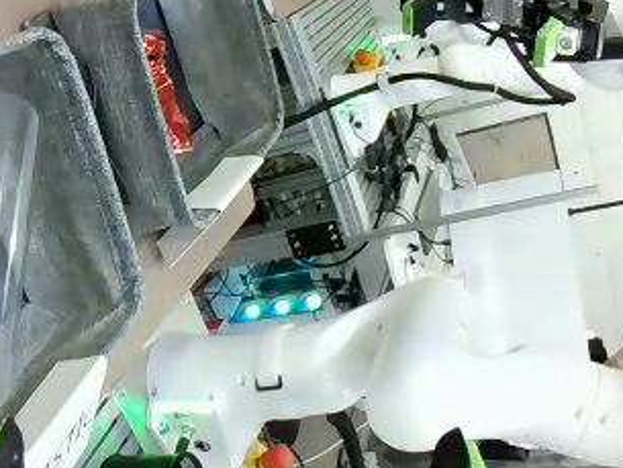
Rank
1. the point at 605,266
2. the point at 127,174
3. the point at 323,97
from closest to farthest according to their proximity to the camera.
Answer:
the point at 127,174
the point at 323,97
the point at 605,266

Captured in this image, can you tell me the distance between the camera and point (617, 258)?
3134 mm

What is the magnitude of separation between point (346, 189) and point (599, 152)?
1.511 m

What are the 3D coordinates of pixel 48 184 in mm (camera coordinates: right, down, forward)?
(-190, -37, 513)

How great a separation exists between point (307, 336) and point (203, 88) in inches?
12.42

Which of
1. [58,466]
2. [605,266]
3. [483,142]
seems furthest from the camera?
[605,266]

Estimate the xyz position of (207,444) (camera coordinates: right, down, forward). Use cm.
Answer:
(-12.6, 26.4, 89.6)

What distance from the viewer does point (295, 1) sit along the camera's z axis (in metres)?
1.882

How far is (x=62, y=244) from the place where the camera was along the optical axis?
532mm

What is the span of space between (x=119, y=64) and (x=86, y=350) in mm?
234

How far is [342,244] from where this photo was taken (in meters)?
2.056

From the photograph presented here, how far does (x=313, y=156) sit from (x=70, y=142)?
56.70 inches

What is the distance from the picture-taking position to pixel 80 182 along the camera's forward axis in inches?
20.05

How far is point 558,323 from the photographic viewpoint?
1.931 metres

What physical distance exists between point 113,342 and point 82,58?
24.0cm

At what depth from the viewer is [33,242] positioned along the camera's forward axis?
0.529m

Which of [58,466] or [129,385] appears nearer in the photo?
[58,466]

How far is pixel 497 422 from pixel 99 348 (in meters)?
0.435

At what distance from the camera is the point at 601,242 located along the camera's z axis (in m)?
3.117

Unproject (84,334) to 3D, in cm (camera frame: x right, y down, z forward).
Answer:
(-16.7, 7.4, 52.7)

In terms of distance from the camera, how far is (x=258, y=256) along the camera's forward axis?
2.171 meters

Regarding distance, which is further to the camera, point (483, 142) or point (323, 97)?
point (483, 142)

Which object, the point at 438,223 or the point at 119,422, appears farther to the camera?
the point at 438,223
